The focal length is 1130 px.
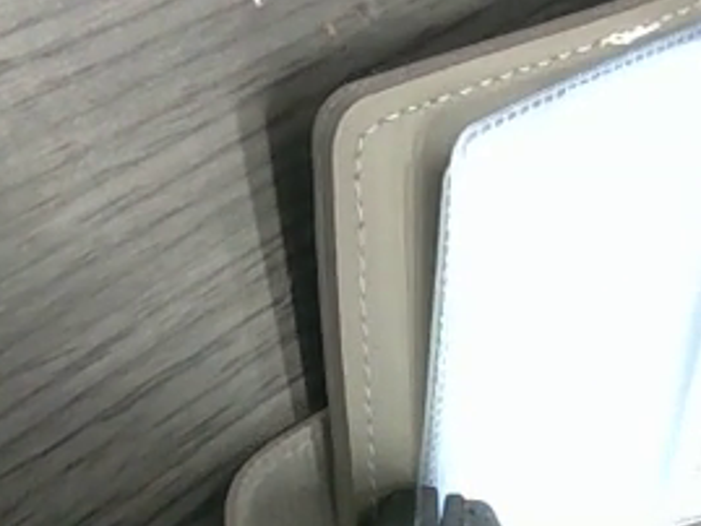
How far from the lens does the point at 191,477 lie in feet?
0.407

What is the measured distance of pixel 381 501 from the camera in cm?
13.8

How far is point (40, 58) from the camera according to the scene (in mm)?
100

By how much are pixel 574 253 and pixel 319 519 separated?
1.83 inches

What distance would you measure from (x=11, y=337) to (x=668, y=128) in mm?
86

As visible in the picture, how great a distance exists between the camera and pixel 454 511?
0.439 ft

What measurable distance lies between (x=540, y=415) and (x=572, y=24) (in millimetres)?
52

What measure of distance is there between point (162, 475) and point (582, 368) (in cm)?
6.1

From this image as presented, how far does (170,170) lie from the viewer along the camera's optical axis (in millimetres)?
112

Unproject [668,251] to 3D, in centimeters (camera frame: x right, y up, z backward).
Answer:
(4.5, 0.2, -15.6)

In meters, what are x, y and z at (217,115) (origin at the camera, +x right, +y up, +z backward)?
(-0.013, 0.014, -0.114)

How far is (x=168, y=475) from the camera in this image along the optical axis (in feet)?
0.401

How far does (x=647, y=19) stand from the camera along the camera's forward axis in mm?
139

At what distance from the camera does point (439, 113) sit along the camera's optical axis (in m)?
0.122

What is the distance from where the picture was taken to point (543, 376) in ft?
0.485

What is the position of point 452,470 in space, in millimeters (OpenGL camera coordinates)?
(13, -26, -141)

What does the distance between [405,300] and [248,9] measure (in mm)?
36

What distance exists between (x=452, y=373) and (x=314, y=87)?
0.123ft

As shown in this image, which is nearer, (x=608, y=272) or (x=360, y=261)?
(x=360, y=261)
